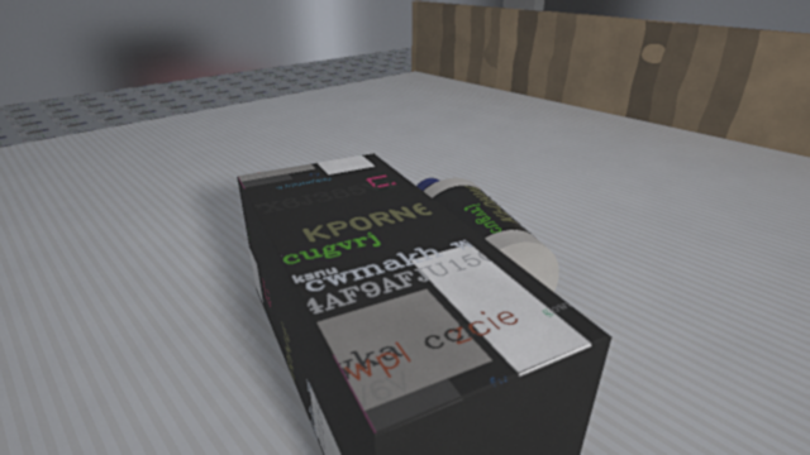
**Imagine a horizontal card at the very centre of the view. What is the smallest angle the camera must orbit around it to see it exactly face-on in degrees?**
~61°

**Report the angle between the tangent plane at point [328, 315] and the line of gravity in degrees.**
~90°

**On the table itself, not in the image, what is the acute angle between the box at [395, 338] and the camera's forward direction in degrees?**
~27°

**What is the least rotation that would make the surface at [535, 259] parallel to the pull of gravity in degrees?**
~0°

